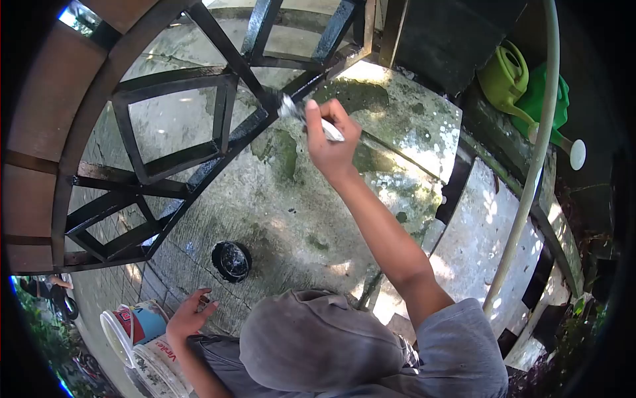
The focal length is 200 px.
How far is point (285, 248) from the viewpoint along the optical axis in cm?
58.8

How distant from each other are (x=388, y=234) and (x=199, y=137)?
696 mm

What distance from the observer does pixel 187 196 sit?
0.412 m

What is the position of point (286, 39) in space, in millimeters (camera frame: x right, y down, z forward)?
(-94, -520, 511)

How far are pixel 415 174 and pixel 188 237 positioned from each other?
0.817 metres

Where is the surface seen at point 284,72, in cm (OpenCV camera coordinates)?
(-9.0, -36.9, 50.8)

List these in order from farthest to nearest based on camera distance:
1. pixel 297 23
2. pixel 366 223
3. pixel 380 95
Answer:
pixel 297 23 → pixel 380 95 → pixel 366 223

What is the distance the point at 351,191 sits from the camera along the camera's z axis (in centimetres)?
30.0

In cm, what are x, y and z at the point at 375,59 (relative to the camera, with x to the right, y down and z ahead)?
(16.5, -38.6, 44.9)

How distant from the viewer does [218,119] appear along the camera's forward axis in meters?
0.319

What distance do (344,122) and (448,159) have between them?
0.365 m

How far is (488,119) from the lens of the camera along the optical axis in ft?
1.413

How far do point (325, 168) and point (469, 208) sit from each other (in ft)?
1.849

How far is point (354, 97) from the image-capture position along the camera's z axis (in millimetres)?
477

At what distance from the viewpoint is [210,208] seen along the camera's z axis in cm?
65.4

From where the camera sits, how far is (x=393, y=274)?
0.303 meters

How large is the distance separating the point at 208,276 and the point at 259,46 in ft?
2.546

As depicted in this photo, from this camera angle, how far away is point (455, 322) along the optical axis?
0.157 meters

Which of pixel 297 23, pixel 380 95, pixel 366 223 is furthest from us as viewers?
pixel 297 23

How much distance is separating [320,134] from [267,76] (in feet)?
1.405

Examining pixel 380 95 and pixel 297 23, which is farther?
pixel 297 23

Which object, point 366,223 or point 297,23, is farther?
point 297,23
